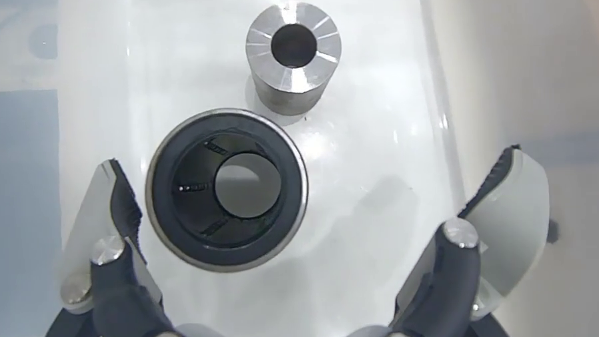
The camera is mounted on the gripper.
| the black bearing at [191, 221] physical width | 0.050 m |
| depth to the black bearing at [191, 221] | 0.105 m |
